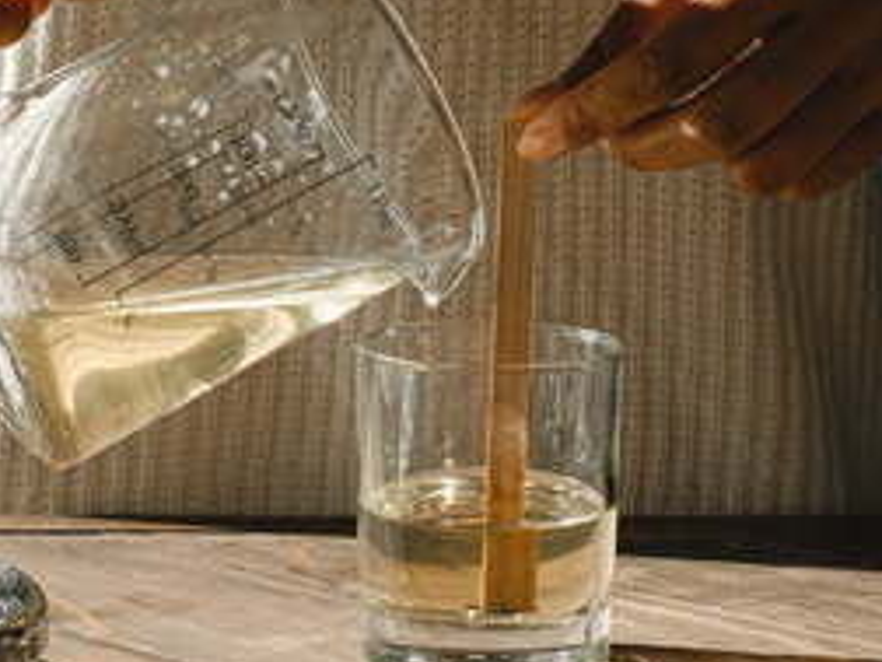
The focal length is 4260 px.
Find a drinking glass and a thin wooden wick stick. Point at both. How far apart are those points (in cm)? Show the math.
Drinking glass: pixel (456, 527), depth ~ 109.4 cm
Thin wooden wick stick: pixel (512, 390), depth ~ 110.2 cm
Offset in the image plane ~ 3.8 cm
Depth offset = 110.2 - 109.4 = 0.8 cm
Total distance = sqrt(offset in the image plane**2 + depth offset**2) = sqrt(3.8**2 + 0.8**2) = 3.9 cm
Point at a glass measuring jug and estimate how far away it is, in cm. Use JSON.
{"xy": [190, 194], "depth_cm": 103.2}
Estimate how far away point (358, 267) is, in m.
1.049
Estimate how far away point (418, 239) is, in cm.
105.1
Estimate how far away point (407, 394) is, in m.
1.113
